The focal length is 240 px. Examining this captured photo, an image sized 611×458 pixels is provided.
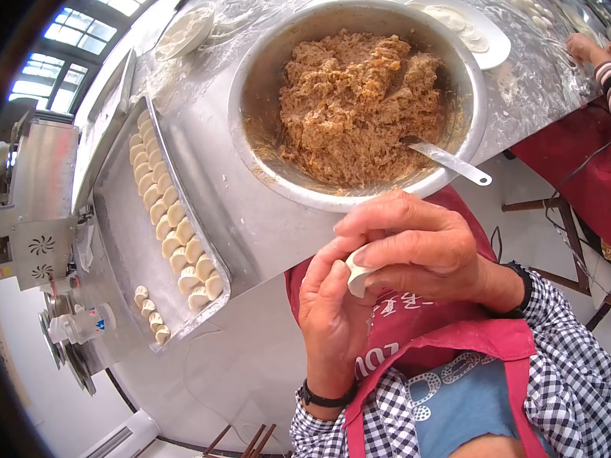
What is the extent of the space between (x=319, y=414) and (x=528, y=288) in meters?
0.29

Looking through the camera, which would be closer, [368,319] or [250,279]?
[368,319]

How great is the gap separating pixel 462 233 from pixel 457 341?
0.294 ft

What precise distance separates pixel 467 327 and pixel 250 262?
0.957 ft

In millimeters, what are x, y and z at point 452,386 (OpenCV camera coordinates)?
(130, 147, 147)

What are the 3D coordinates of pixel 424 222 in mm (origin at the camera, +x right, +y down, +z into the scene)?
(78, -5, 140)

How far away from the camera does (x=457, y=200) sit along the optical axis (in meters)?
0.33

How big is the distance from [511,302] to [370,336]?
172mm

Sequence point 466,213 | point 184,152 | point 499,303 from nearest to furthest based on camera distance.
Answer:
point 499,303 < point 466,213 < point 184,152

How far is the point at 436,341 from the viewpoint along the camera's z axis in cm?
14.9

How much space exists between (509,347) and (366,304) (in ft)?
0.47

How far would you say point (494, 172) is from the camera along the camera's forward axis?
66.4 centimetres

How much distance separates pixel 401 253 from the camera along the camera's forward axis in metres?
0.14

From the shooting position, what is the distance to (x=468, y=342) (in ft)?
0.45

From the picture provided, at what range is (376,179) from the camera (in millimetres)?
261

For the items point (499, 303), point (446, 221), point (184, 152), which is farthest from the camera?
point (184, 152)

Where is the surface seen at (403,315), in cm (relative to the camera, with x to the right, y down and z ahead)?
(11.2, 10.2, 24.4)

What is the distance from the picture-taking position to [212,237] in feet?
1.18

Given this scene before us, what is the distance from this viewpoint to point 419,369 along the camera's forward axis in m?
0.19

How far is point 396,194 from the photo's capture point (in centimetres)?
15.7

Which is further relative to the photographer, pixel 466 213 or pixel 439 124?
pixel 466 213

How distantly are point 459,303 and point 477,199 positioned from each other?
0.73 meters

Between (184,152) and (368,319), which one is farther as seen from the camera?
(184,152)
